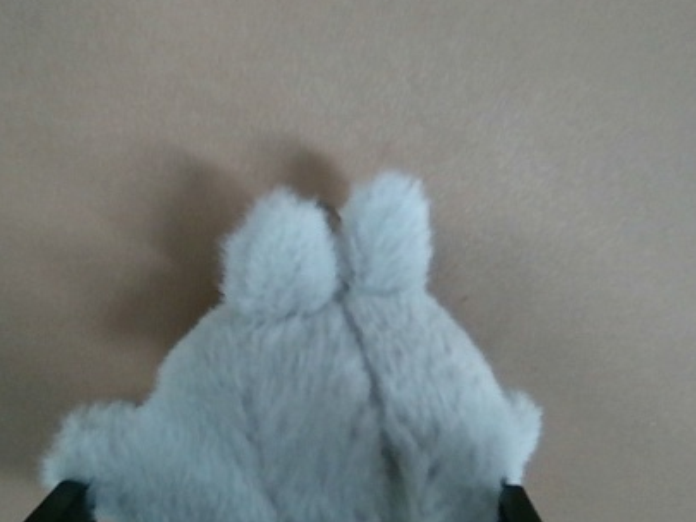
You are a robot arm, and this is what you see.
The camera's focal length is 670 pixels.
Input: What is the true 3D distance from the spot at (54, 517) to the spot at (16, 308)? Answer in inches.
Output: Around 1.9 inches, point to point.
Input: Distance of the spot at (16, 308) from the lens? Answer in inches.
Output: I'd estimate 6.0 inches.
Input: please estimate depth for the spot at (54, 517)
Answer in inches.
Output: Depth: 5.2 inches.
Input: If I'm looking through this camera, how far away is the spot at (66, 163)? Answer in inches.
Output: Estimated at 5.8 inches.
